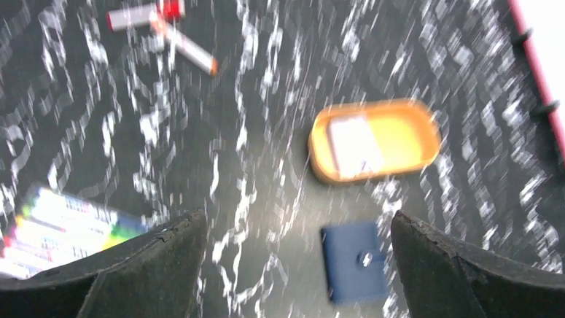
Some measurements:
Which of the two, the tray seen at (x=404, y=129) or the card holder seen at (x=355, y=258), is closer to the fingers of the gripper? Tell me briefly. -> the card holder
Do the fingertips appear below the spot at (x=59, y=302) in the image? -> no
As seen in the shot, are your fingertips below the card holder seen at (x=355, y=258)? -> no
